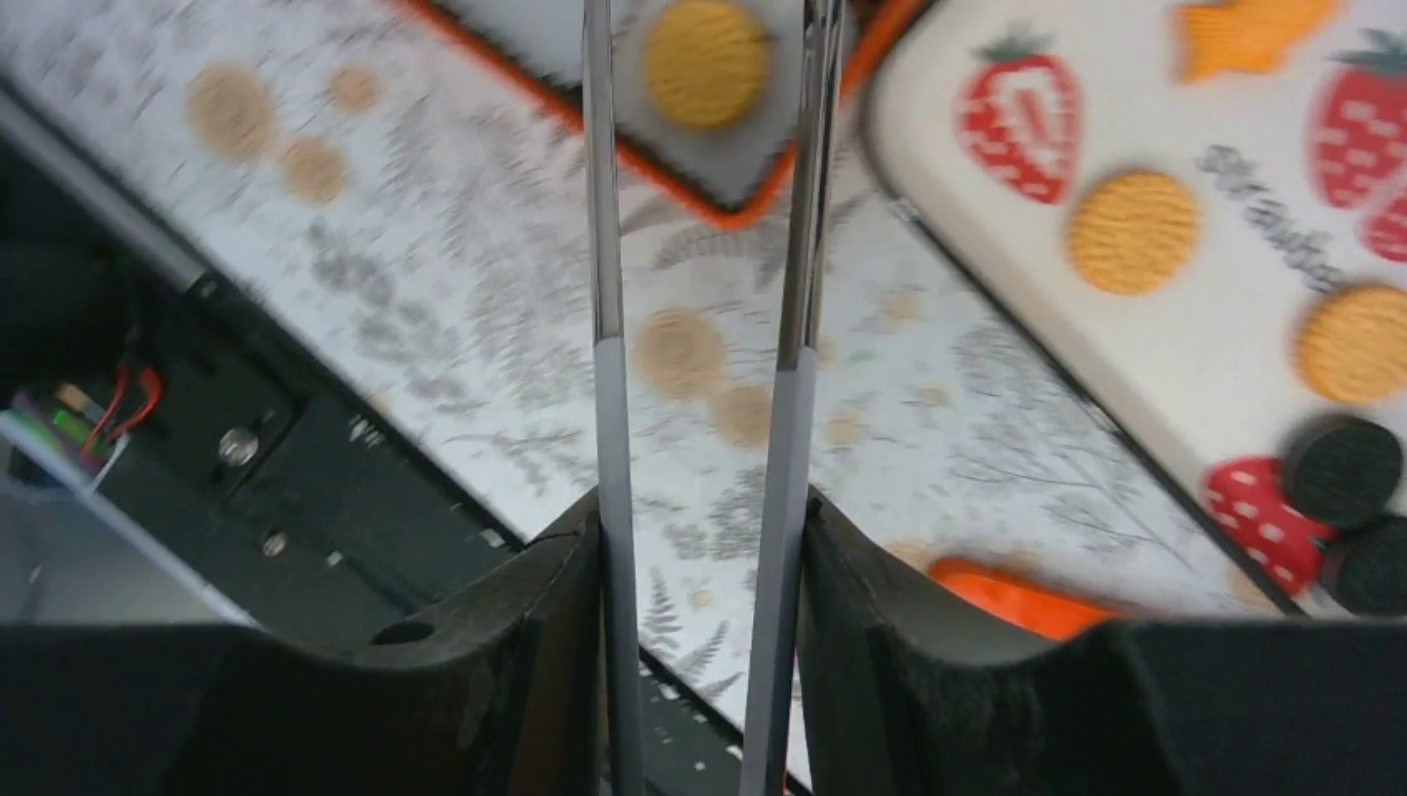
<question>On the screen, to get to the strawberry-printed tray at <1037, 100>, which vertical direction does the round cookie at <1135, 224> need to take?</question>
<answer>up</answer>
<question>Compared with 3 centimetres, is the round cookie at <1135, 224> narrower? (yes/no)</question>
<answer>No</answer>
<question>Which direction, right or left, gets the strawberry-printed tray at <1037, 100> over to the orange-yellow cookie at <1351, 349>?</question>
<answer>right</answer>
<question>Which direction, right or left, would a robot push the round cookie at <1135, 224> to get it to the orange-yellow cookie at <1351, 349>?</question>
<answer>right</answer>
